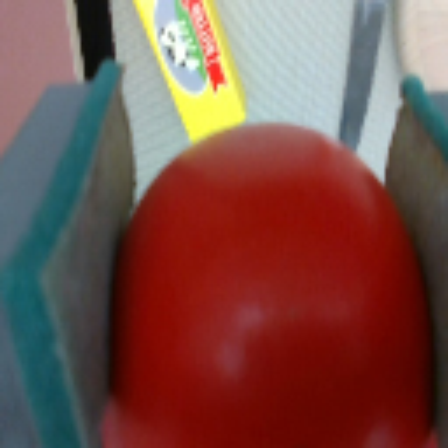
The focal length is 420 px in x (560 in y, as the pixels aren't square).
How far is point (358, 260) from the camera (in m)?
0.060
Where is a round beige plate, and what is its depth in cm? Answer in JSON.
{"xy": [425, 47], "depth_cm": 22.5}
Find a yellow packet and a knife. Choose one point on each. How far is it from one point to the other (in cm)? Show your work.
Yellow packet: at (187, 36), depth ≈ 23.2 cm
Knife: at (369, 15), depth ≈ 23.0 cm
Gap across the image ≈ 9.8 cm
Depth gap = 23.2 − 23.0 = 0.2 cm
Distance = √(gap across the image² + depth gap²) = √(9.8² + 0.2²) = 9.8 cm
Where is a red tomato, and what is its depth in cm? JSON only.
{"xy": [271, 292], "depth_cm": 5.7}
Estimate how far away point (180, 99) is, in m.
0.246
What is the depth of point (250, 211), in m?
0.061
